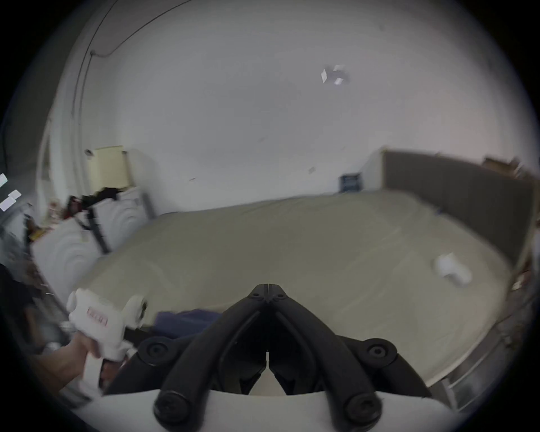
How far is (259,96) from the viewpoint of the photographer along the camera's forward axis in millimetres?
968

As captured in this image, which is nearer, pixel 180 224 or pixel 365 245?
pixel 365 245

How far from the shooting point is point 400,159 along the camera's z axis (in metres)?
0.750

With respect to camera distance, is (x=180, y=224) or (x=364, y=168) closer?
(x=180, y=224)

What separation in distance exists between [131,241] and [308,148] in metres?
1.420

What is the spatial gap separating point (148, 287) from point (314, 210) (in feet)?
2.708

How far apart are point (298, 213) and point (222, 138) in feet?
2.710

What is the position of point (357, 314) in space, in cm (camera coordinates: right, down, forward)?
(18.5, 20.8, 26.6)

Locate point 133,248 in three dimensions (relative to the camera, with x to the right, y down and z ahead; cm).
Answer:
(-80.6, 19.1, 70.6)

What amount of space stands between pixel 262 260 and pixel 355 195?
0.798 m

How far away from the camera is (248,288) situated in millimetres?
398

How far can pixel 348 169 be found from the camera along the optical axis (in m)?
1.111

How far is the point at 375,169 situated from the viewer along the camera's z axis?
1.080 m

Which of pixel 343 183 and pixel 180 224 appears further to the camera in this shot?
pixel 343 183

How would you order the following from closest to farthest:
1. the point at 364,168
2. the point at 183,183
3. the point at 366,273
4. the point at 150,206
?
1. the point at 366,273
2. the point at 364,168
3. the point at 183,183
4. the point at 150,206

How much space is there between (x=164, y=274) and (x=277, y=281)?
16.42 inches

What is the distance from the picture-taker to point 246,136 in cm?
108.9

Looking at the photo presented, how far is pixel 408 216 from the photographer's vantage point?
0.539 metres

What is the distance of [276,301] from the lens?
0.084 m

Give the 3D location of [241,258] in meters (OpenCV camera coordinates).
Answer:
(-0.098, 0.144, 0.533)

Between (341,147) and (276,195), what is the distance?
633 mm

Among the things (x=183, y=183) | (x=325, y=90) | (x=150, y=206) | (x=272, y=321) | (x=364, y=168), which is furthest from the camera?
(x=150, y=206)

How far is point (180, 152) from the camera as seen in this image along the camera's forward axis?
1.159 meters
